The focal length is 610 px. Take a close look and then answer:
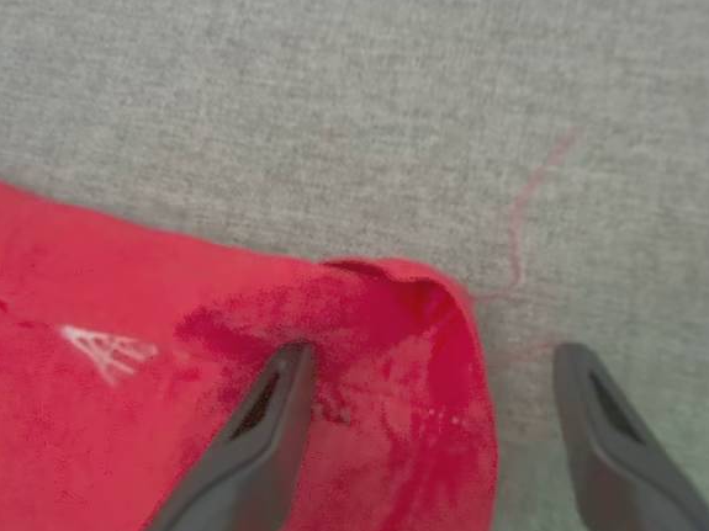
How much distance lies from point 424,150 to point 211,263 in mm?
46

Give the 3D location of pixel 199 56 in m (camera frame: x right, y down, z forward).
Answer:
(-0.033, -0.045, 0.138)

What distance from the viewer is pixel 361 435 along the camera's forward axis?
106mm

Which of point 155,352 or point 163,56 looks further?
point 163,56

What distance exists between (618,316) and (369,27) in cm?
7.9

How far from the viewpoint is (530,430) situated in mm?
102

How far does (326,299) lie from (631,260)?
0.056m

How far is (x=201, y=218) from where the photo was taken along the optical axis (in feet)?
0.412

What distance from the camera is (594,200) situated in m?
0.112

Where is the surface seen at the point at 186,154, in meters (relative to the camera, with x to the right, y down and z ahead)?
(-0.034, -0.023, 0.131)

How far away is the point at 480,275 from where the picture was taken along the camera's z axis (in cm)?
11.1

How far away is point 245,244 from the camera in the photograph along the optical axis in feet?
0.400

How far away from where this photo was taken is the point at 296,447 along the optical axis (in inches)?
3.63

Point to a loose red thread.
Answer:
[513,234]

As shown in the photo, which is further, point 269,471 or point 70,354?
point 70,354

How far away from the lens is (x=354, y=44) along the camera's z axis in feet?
0.432

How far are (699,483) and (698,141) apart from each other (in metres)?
0.064
